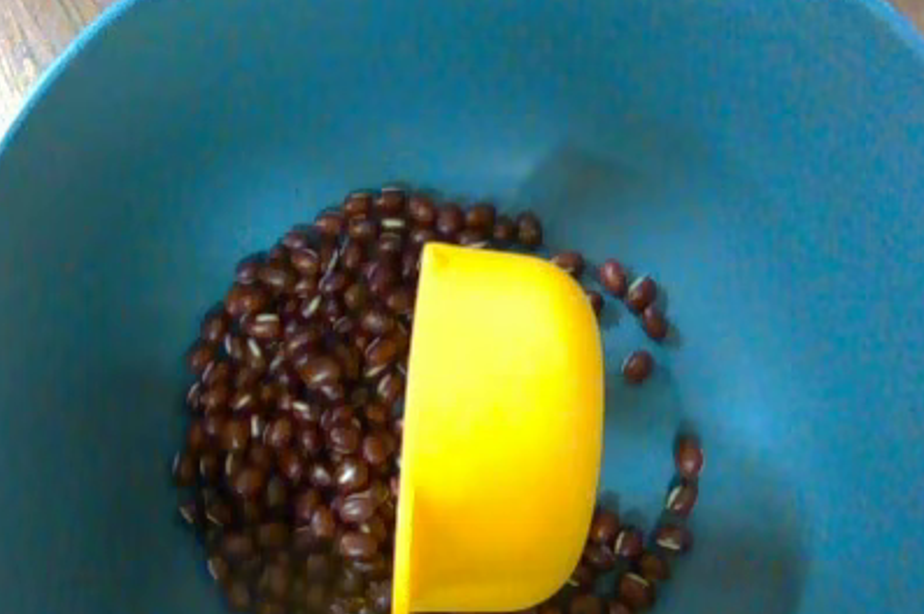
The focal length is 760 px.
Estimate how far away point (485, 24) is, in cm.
14.7
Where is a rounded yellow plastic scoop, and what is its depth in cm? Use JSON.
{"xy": [503, 396], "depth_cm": 10.5}
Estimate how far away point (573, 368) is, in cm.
10.9
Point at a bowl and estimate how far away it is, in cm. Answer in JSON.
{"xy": [741, 140], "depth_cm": 14.3}
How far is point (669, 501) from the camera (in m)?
0.160
